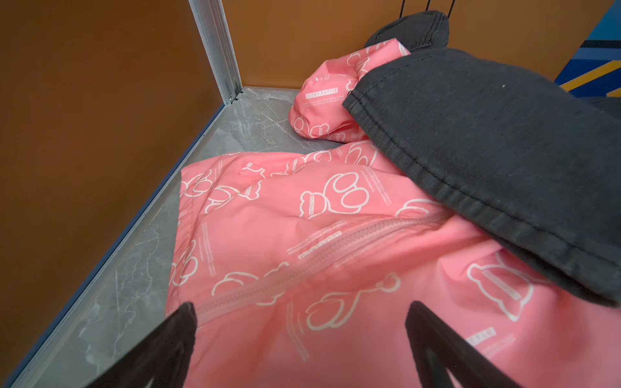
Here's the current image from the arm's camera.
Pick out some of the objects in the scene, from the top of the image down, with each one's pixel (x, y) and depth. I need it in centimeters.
dark gray denim garment: [426, 29], 29.5 cm
dark gray denim garment: [536, 166], 13.8 cm

